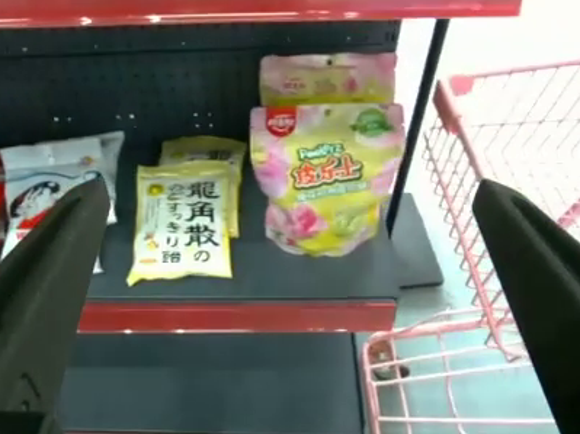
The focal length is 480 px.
Which sits further from the lens, the pastel pouch near x=324, y=174 or the point at x=345, y=363?
A. the pastel pouch near x=324, y=174
B. the point at x=345, y=363
B. the point at x=345, y=363
Which is nearest the camera out of the point at x=454, y=388 and the point at x=569, y=282?
A. the point at x=569, y=282
B. the point at x=454, y=388
A. the point at x=569, y=282
Tell me whether the point at x=202, y=353 is closer to the camera than the point at x=192, y=189.
A. No
B. Yes
A. No
How far does the camera sit from the point at x=510, y=430?
A. 0.27m
B. 0.97m
C. 0.63m
D. 0.41m
B. 0.97m
